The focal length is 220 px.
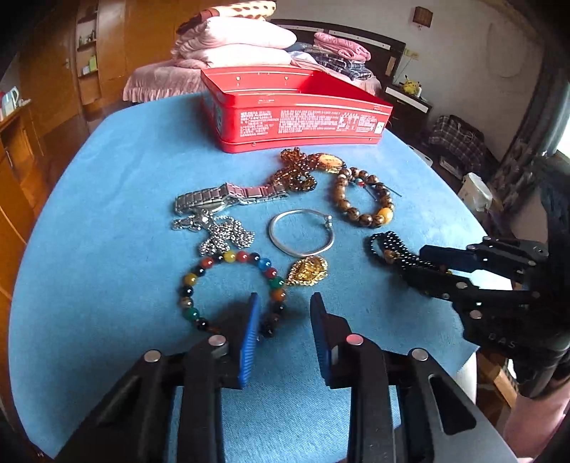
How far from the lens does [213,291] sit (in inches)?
5.03

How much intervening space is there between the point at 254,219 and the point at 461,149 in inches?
91.64

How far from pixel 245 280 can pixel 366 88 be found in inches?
85.00

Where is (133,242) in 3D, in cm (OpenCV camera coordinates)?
(-11.5, 0.0, 13.7)

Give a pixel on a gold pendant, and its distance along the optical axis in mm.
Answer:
[308, 270], 140 mm

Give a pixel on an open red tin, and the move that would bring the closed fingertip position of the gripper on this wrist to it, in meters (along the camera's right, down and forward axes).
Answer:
(296,117), offset (0.013, -0.173, 0.082)

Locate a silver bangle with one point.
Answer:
(300,231)

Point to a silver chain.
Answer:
(221, 233)

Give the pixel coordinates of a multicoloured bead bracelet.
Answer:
(227, 284)

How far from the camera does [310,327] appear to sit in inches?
4.80

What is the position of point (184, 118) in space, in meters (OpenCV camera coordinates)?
(-0.155, -0.191, 0.272)

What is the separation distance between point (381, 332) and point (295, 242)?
8.8cm

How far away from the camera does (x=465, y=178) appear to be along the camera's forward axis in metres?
1.074

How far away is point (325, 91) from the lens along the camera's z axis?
36.4 cm

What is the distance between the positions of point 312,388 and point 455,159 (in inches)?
93.89

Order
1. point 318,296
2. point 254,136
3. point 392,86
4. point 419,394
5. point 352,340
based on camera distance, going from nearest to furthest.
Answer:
point 419,394 → point 352,340 → point 318,296 → point 254,136 → point 392,86

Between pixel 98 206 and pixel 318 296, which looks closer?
pixel 318 296

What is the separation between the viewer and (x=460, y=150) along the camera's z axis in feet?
4.798

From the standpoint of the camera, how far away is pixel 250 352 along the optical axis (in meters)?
0.081

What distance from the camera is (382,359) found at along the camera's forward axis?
63 millimetres

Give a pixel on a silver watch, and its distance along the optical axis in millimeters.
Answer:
(227, 197), 169 millimeters

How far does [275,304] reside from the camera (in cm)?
12.8

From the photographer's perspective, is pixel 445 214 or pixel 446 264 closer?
pixel 446 264
